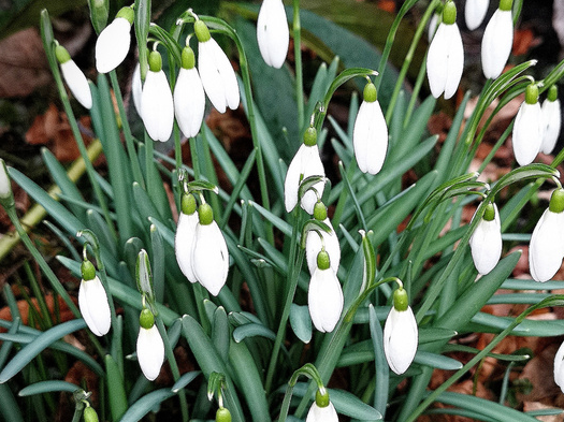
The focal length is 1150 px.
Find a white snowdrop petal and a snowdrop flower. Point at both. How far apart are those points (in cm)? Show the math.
White snowdrop petal: pixel (211, 257), depth ≈ 30.2 cm
Snowdrop flower: pixel (445, 56), depth ≈ 33.2 cm
Offset in the image plane ≈ 8.7 cm
Depth offset = 33.2 - 30.2 = 3.0 cm
Distance = sqrt(offset in the image plane^2 + depth offset^2) = sqrt(8.7^2 + 3.0^2) = 9.2 cm
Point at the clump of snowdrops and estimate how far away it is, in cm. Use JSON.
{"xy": [295, 263], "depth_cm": 34.6}
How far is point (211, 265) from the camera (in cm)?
30.3
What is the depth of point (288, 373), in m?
0.40
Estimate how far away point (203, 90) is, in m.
0.32
